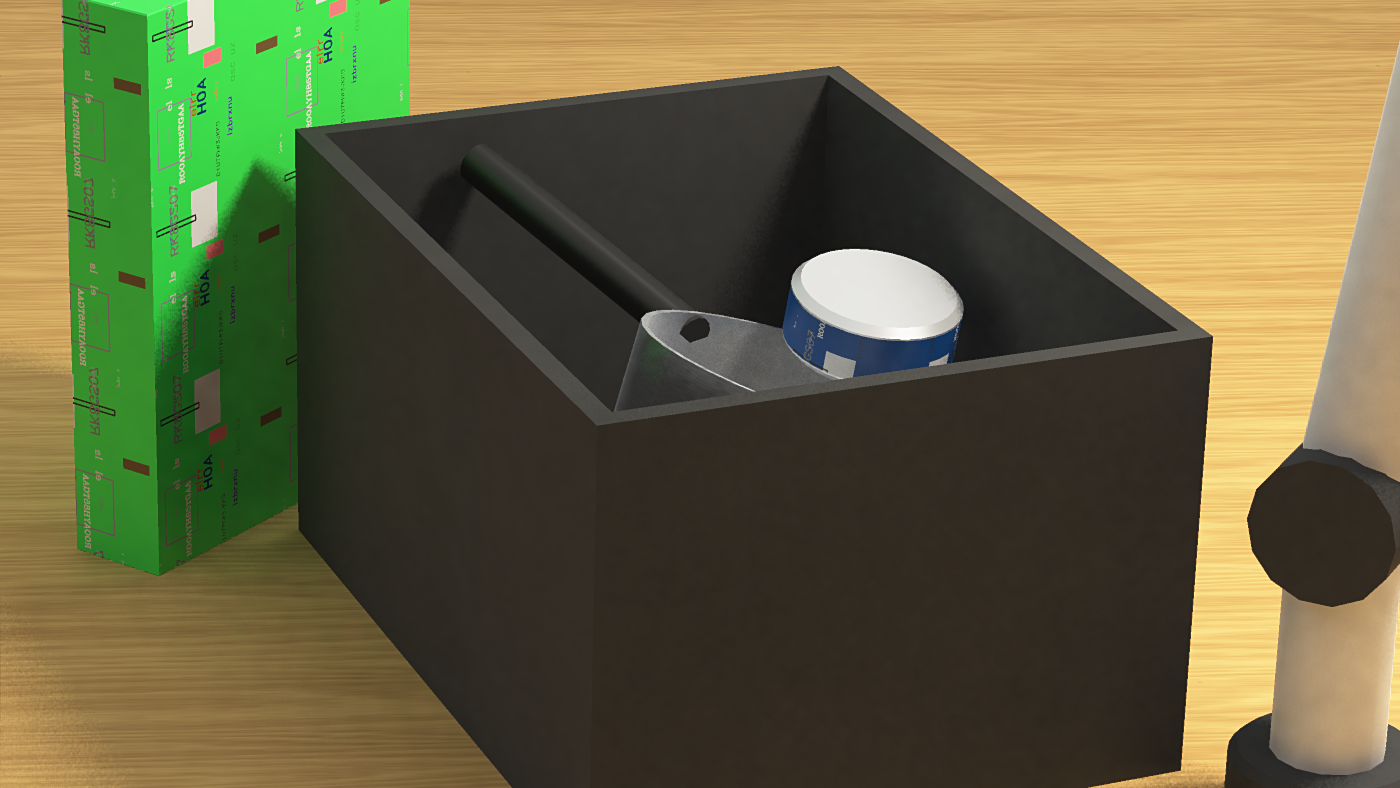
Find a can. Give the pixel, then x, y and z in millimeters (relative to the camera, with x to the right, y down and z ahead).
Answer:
[870, 314], at (82, -38, 2208)

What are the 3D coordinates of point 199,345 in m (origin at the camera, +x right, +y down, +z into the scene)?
(-0.251, -0.024, 2.308)

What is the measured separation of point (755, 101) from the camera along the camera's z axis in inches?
93.90

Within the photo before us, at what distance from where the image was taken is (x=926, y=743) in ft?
6.869

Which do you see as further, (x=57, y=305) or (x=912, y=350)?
(x=57, y=305)

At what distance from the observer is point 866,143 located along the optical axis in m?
2.364

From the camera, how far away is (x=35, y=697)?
7.212 ft

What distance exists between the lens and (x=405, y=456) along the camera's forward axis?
2.205 meters

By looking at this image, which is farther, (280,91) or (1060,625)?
(280,91)

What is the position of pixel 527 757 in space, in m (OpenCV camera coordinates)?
(-0.079, 0.166, 2.100)

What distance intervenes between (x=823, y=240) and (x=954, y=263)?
15.8 cm

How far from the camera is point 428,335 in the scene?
84.66 inches

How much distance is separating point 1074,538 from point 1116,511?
0.91 inches

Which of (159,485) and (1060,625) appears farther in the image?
(159,485)

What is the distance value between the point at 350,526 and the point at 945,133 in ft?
2.592

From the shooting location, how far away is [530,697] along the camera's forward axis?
2086mm

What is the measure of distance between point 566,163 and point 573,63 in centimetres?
74.1

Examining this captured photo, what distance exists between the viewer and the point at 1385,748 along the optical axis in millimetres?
2105
